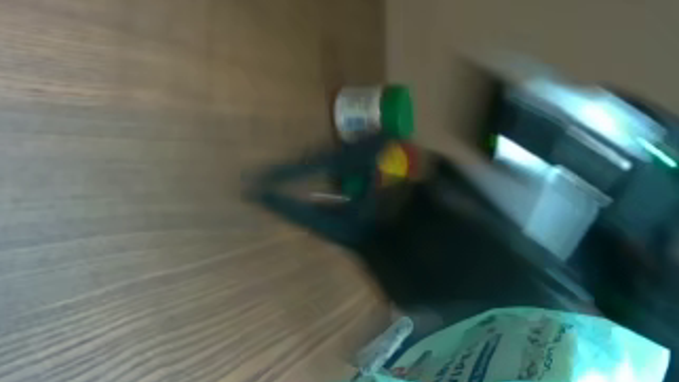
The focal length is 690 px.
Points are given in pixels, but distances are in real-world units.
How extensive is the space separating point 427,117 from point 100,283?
24.54 inches

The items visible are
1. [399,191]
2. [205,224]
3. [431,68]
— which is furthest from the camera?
[431,68]

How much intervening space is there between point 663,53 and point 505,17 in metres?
0.210

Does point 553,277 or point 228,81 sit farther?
point 228,81

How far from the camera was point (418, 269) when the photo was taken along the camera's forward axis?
12.11 inches

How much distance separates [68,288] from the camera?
1.380ft

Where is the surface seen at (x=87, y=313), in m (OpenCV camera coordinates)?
(-0.157, 0.077, 0.436)

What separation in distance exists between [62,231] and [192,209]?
13.5cm

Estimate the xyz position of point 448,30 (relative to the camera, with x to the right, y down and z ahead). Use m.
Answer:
(0.153, -0.223, 0.954)

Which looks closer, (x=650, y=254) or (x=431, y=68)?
(x=650, y=254)

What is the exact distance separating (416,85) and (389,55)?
0.059 m

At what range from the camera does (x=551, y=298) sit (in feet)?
0.832

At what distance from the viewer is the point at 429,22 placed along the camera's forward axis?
0.962m

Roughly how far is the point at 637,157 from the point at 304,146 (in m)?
0.451

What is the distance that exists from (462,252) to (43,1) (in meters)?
0.283

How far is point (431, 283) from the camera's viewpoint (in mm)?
299

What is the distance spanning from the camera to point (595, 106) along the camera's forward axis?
26.7 cm

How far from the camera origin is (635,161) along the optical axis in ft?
1.044

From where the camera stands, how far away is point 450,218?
1.007ft

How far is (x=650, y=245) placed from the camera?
1.062ft

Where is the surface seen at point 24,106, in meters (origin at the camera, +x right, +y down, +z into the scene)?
(-0.175, -0.047, 0.390)

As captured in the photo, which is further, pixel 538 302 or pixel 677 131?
pixel 677 131

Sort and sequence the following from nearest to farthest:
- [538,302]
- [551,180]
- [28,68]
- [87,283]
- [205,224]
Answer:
[538,302], [551,180], [28,68], [87,283], [205,224]
